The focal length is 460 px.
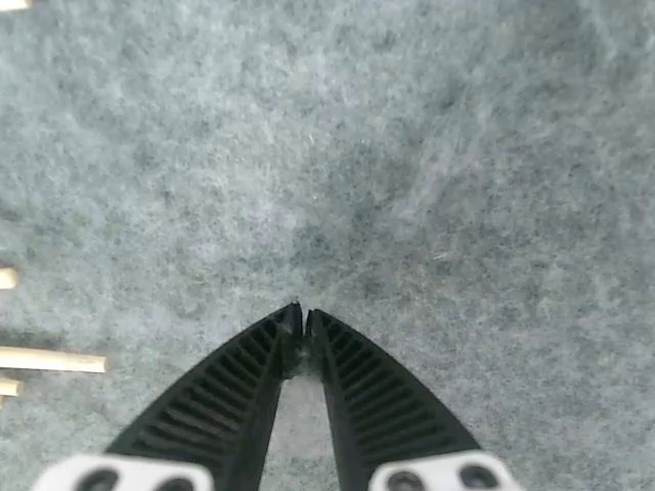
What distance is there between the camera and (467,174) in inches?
4.82

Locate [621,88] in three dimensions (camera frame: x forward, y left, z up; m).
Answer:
(0.116, -0.071, 0.040)

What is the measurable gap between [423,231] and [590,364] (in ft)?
0.22

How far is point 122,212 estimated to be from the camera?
126mm

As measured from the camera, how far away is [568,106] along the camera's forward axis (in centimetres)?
11.8

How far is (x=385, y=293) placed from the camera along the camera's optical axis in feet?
0.43

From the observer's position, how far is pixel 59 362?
0.14 metres

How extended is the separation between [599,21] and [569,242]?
0.183 feet

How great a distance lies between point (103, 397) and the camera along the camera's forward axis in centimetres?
14.1

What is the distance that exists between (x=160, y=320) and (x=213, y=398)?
51 millimetres

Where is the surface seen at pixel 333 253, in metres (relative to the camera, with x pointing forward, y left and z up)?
(0.129, 0.002, -0.002)

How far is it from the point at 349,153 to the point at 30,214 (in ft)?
0.29

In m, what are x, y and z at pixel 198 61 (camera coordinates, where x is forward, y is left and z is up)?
(0.116, 0.035, 0.046)

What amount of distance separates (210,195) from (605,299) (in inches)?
4.52

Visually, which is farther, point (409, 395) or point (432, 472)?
point (409, 395)

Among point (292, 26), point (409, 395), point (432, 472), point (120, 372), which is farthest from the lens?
point (120, 372)

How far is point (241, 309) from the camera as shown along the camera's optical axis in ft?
0.44

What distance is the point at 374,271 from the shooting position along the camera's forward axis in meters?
0.13

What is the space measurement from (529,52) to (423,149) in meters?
0.03

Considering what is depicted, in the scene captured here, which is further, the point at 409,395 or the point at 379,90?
the point at 379,90

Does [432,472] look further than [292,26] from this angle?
No

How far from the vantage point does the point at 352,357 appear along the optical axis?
0.11 meters

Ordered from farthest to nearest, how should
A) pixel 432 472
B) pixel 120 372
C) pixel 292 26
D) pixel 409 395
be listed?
1. pixel 120 372
2. pixel 292 26
3. pixel 409 395
4. pixel 432 472
